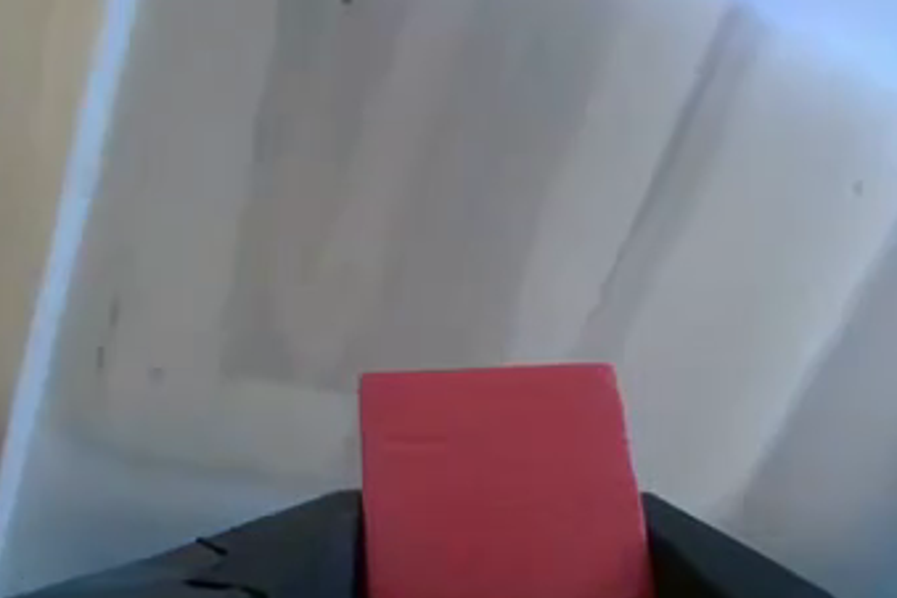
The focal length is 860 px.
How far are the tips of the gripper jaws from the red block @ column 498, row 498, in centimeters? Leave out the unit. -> 1.8
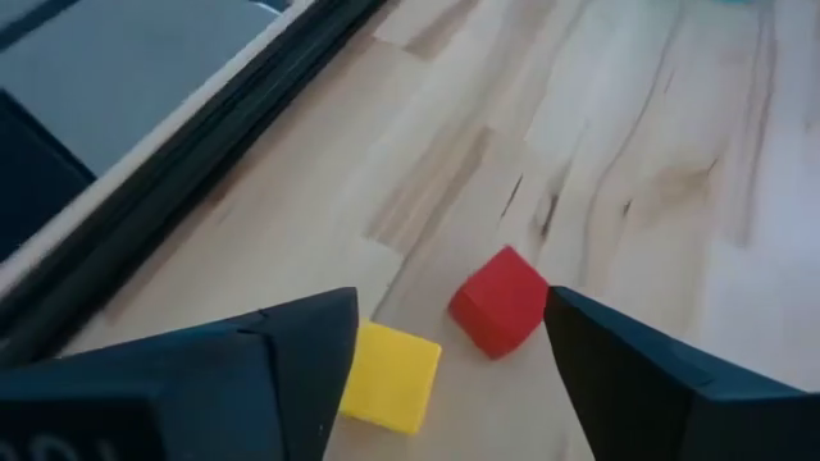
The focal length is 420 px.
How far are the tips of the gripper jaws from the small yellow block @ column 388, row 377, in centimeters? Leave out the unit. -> 3.7
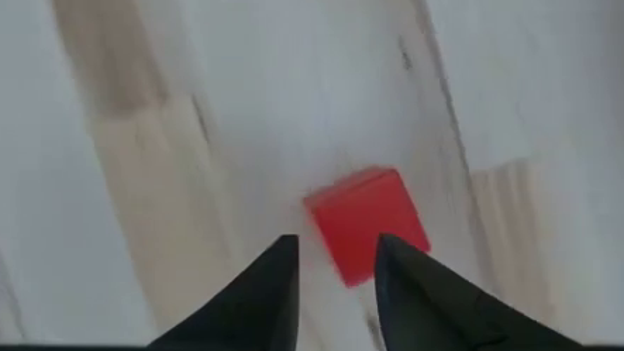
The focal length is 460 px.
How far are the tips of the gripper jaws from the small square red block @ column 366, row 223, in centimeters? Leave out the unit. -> 4.1
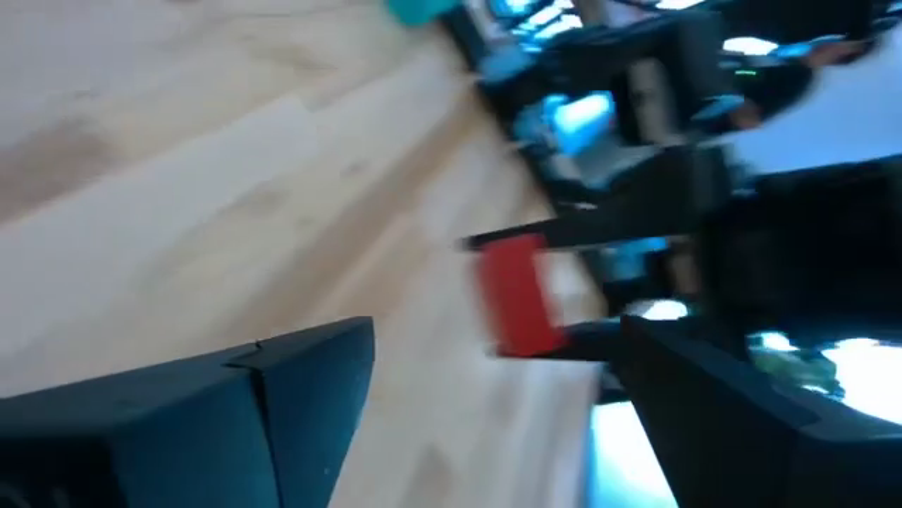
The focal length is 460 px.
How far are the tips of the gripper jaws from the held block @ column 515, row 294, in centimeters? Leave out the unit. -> 4.4
